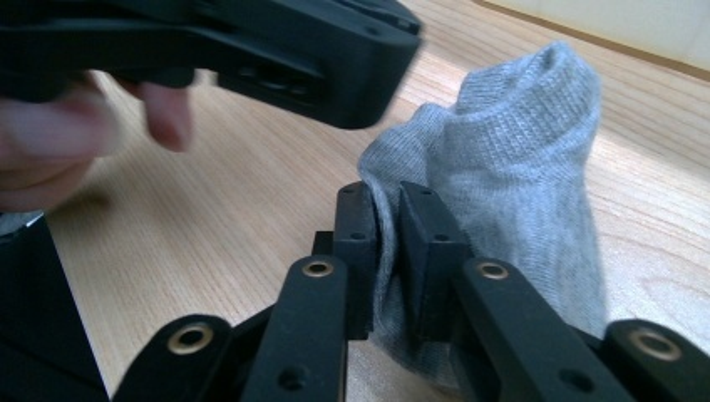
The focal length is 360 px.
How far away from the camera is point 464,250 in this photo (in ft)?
0.229

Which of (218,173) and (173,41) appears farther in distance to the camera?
(218,173)

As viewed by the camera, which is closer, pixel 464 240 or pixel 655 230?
pixel 464 240

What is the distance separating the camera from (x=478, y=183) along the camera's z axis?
88 mm

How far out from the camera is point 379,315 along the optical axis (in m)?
0.084

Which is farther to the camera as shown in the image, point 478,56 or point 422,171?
point 478,56

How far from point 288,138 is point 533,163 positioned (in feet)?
0.345

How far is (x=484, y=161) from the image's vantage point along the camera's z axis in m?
0.087

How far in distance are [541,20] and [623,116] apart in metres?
0.061

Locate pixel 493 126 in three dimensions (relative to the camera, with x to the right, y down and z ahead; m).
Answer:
(0.033, -0.018, 0.086)

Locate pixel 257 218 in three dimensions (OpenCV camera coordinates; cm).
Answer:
(-3.7, 0.6, 13.9)

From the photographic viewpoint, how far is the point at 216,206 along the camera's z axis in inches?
5.77

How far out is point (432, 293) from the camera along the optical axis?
0.072m

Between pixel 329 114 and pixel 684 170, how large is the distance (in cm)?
11.6

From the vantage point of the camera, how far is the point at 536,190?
0.080m

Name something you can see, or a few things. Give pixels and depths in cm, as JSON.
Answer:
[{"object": "grey sock", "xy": [511, 176], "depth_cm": 8.3}]

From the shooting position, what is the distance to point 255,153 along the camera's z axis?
158 mm

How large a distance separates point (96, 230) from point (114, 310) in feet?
0.138
